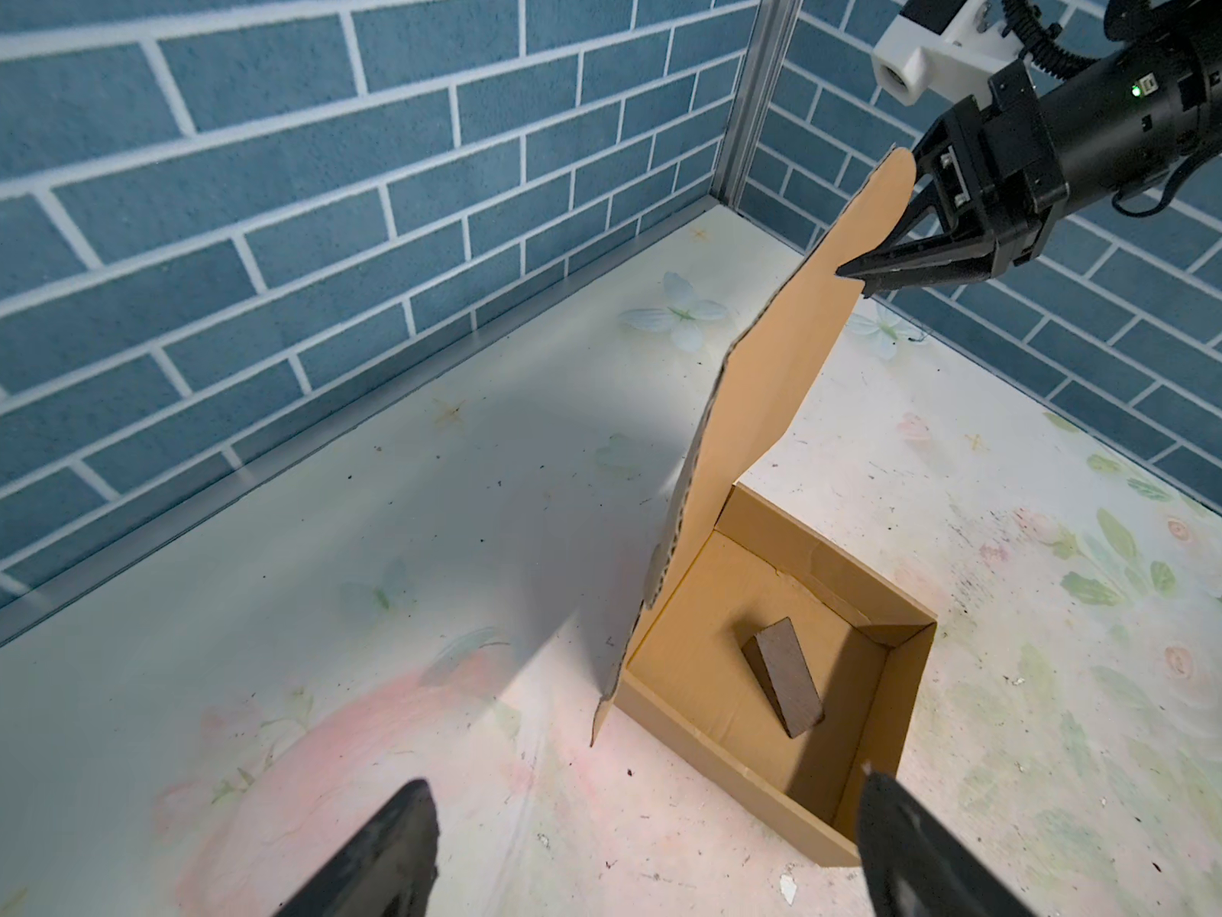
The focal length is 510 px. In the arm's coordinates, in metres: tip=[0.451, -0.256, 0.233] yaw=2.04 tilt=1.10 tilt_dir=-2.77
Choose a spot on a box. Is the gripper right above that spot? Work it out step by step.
Box: pixel (742, 568)
Going straight down, the gripper lands at: (572, 848)
Gap right in the picture ≈ 0.111 m
Gap up in the picture ≈ 0.161 m
Picture right, in the arm's axes = (cos(yaw), sin(yaw)) = (cos(2.04), sin(2.04)) = (-0.452, 0.892)
Picture up, in the arm's axes = (-sin(yaw), cos(yaw)) = (-0.892, -0.452)
Move = gap right · picture right + gap up · picture up = 0.111 · (-0.452, 0.892) + 0.161 · (-0.892, -0.452) = (-0.194, 0.026) m
Goal = tip + move = (0.451, -0.256) + (-0.194, 0.026) = (0.257, -0.230) m
Distance to move = √((-0.194)² + 0.026²) = 0.196 m
Lined up (within 0.02 m)? 0.196 ≥ 0.02, so no
